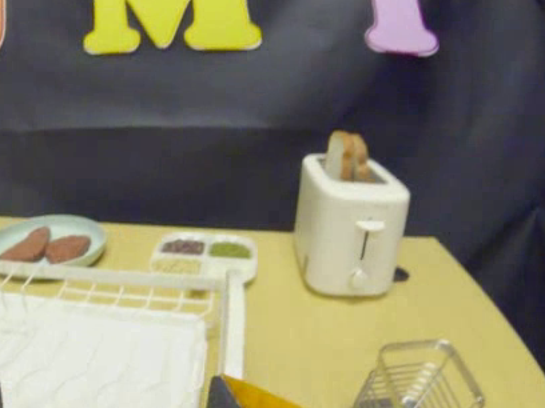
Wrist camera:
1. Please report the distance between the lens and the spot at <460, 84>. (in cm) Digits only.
84.8
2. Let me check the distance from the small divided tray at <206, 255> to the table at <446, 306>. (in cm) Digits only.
39.9
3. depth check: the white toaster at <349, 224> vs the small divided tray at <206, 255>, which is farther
small divided tray
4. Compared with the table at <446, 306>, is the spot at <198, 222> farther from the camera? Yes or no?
yes
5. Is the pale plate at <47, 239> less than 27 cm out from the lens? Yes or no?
no
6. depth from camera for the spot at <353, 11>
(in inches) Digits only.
30.6
